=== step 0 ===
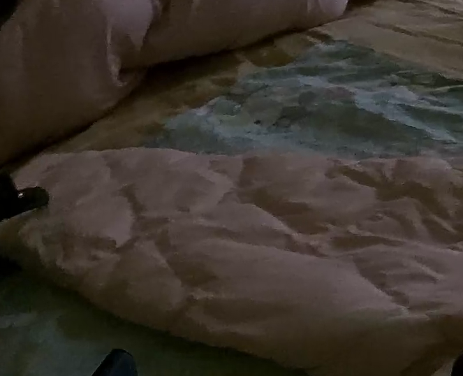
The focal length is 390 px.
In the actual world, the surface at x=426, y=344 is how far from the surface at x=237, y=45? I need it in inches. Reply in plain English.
The vector from the surface at x=426, y=344 to the surface at x=237, y=45 has a length of 18.9 inches.

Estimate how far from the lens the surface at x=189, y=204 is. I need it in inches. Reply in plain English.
Along the camera's viewing axis, the surface at x=189, y=204 is 11.0 inches out.

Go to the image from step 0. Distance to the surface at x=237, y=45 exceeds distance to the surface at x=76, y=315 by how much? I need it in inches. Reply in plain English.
The difference in camera distance, the surface at x=237, y=45 minus the surface at x=76, y=315, is 11.1 inches.

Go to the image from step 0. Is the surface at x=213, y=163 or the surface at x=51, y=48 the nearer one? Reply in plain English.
Between the surface at x=213, y=163 and the surface at x=51, y=48, the one that comes first in depth is the surface at x=213, y=163.

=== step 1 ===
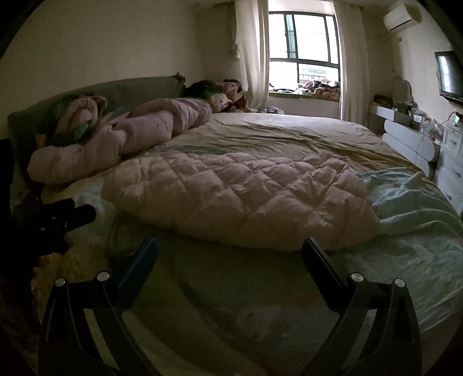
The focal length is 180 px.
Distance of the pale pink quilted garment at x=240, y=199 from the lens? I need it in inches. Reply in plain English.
Relative to the camera, the pale pink quilted garment at x=240, y=199 sits at a depth of 11.8 inches.

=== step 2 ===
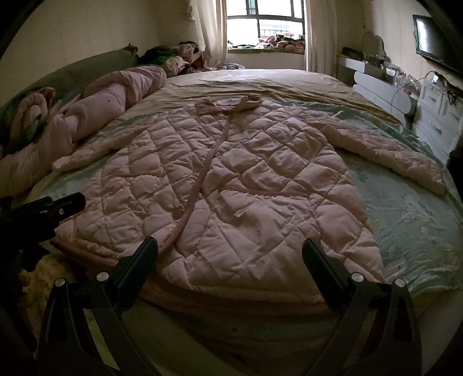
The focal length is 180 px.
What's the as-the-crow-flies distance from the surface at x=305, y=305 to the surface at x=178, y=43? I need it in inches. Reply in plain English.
From the surface at x=305, y=305 to the surface at x=178, y=43 it is 123.4 inches.

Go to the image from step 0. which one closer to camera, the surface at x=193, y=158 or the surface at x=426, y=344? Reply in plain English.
Of the surface at x=426, y=344 and the surface at x=193, y=158, the one nearer the lens is the surface at x=426, y=344.

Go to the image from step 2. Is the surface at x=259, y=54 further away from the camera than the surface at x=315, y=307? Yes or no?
yes

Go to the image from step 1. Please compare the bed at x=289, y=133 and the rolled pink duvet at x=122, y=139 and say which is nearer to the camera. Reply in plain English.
Of the two, the bed at x=289, y=133 and the rolled pink duvet at x=122, y=139, the one nearest the camera is the rolled pink duvet.

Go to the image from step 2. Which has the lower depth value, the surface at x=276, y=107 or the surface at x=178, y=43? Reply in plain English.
Between the surface at x=178, y=43 and the surface at x=276, y=107, the nearer to the camera turns out to be the surface at x=276, y=107.

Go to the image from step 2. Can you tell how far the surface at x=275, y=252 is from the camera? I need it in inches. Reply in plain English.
The distance between the camera and the surface at x=275, y=252 comes out to 7.1 inches.

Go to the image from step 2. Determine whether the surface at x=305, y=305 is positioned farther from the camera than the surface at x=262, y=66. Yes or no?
no

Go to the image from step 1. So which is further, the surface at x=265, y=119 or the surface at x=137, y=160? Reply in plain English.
Of the surface at x=265, y=119 and the surface at x=137, y=160, the camera is farther from the surface at x=265, y=119.

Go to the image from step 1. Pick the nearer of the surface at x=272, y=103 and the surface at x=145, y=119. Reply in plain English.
Of the surface at x=272, y=103 and the surface at x=145, y=119, the shallower in depth is the surface at x=145, y=119.

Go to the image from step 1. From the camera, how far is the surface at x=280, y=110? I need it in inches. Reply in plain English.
The distance between the camera and the surface at x=280, y=110 comes out to 95.3 inches.

